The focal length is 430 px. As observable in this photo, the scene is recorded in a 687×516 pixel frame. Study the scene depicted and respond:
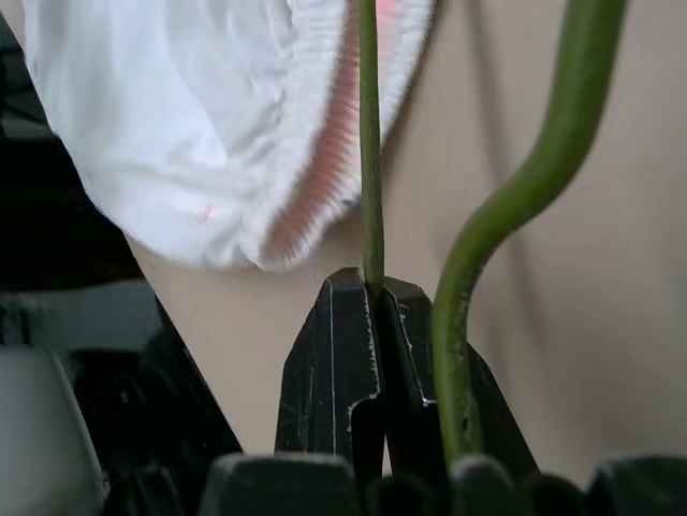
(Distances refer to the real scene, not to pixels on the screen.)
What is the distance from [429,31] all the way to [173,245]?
0.165 metres

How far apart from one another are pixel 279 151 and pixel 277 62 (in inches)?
1.26

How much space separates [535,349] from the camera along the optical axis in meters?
0.119

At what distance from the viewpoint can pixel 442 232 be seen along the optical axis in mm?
131

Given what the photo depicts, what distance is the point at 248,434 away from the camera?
8.27 inches

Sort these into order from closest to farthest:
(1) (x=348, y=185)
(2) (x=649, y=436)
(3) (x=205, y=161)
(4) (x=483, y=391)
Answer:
(4) (x=483, y=391)
(2) (x=649, y=436)
(1) (x=348, y=185)
(3) (x=205, y=161)

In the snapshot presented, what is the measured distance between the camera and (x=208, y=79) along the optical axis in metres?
0.187

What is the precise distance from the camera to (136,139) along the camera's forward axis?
0.245m

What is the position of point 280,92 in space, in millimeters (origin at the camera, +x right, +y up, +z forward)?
(-22, 61, 157)

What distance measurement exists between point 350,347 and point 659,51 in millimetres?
100

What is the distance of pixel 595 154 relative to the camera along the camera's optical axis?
106 millimetres

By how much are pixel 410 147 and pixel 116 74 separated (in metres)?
0.216

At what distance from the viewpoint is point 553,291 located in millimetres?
115

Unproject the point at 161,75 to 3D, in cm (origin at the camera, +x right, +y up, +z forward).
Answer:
(-9.2, 9.3, 21.8)

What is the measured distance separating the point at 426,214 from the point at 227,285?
0.111 meters

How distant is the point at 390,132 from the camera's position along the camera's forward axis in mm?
136

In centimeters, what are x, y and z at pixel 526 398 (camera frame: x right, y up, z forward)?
(5.4, -4.1, 12.2)

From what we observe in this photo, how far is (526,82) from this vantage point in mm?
113

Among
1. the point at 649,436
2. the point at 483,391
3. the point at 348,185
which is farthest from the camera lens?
the point at 348,185

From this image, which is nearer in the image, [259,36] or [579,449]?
[579,449]

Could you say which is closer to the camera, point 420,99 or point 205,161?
point 420,99

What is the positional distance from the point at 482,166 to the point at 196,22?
0.147m
